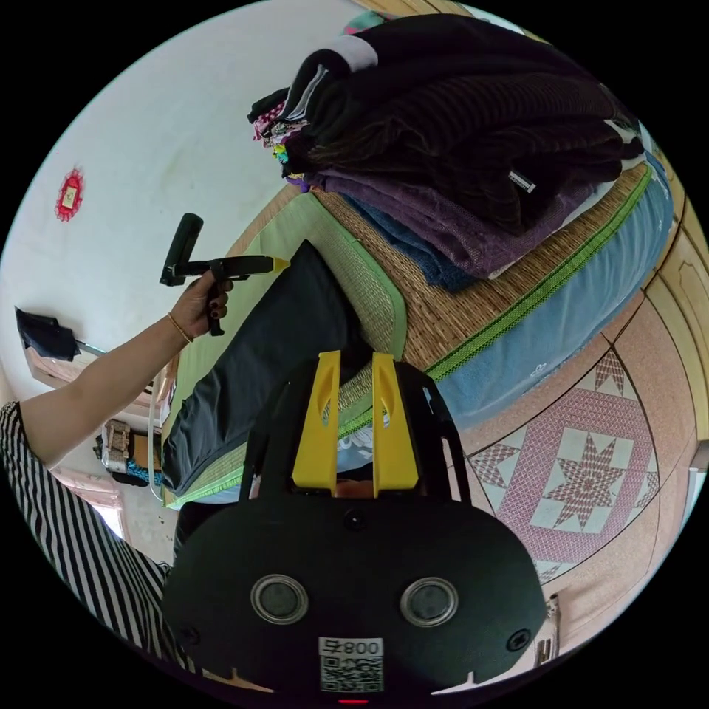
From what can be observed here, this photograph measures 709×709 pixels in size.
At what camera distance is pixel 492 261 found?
0.136 metres

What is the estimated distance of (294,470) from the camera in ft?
0.204

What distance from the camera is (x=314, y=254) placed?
1.386 feet

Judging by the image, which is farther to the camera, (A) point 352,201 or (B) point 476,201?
(A) point 352,201

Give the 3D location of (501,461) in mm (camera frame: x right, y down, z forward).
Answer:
(585, 409, 680)

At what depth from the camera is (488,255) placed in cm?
13.3

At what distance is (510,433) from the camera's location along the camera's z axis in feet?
2.255

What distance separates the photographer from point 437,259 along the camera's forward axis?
211 mm

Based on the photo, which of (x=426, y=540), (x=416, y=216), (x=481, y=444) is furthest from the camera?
(x=481, y=444)

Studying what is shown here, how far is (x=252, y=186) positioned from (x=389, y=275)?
1.038 m

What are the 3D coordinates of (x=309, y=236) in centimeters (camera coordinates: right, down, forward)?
(-13.2, -32.9, 48.3)

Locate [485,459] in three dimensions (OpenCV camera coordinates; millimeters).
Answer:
(528, 408, 717)

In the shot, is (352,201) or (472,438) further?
(472,438)

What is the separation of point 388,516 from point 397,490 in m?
0.015

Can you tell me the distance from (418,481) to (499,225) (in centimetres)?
17.9

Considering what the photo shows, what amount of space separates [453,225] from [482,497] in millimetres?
981

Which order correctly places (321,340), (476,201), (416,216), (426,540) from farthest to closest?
(321,340)
(416,216)
(476,201)
(426,540)

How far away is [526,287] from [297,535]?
0.267 metres

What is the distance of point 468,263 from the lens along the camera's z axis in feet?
0.516

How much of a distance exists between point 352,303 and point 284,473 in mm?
311

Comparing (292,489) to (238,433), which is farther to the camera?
(238,433)

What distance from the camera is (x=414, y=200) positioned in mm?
167

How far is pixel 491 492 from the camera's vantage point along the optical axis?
0.664m
